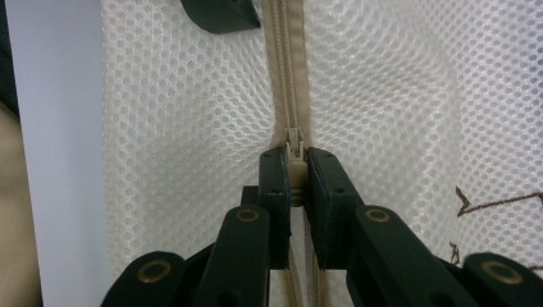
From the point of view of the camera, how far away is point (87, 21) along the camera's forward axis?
129 millimetres

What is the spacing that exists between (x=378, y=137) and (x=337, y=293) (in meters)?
0.061

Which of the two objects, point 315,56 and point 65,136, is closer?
point 315,56

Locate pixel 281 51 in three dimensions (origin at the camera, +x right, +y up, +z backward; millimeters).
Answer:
(3, 34, -93)

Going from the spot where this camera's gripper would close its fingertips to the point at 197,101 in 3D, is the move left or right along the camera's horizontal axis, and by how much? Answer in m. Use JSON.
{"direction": "left", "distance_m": 0.035}

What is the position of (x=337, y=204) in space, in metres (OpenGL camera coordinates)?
(0.017, -0.013, -0.072)

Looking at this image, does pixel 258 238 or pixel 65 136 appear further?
pixel 65 136

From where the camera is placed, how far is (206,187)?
10.5 cm

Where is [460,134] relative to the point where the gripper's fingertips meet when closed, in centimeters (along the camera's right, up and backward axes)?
(7.3, 1.4, -0.8)

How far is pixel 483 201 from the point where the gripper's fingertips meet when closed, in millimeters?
83

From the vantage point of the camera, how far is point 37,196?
0.423 feet

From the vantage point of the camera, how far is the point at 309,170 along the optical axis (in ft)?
0.300

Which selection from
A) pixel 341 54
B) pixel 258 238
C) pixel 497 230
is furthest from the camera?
pixel 497 230

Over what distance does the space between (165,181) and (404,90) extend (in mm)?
94

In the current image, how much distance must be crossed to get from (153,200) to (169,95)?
38 millimetres

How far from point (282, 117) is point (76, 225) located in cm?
11.3

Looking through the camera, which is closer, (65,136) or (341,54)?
(341,54)

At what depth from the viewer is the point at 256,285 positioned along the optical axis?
5.0 centimetres

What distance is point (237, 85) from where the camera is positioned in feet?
0.326

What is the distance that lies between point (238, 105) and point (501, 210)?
11.7 centimetres

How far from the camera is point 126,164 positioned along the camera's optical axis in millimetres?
99

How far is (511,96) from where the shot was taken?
0.129 metres

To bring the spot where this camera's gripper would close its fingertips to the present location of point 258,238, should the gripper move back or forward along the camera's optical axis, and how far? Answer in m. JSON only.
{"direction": "back", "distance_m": 0.051}

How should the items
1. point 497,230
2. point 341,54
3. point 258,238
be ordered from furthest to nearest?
point 497,230 > point 341,54 > point 258,238

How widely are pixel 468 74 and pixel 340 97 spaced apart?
74 mm

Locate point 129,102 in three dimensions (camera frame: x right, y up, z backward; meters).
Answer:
(-0.050, 0.018, -0.097)

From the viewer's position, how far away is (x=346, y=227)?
0.074 meters
